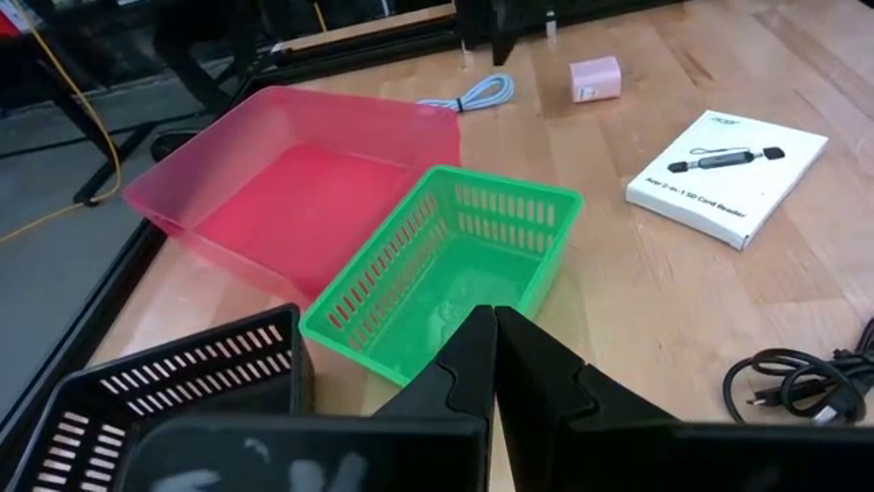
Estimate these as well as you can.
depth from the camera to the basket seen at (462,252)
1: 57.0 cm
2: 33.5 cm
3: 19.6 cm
2
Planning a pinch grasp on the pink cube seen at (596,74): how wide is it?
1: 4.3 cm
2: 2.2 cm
1
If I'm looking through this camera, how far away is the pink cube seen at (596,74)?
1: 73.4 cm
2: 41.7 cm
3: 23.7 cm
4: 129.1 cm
2
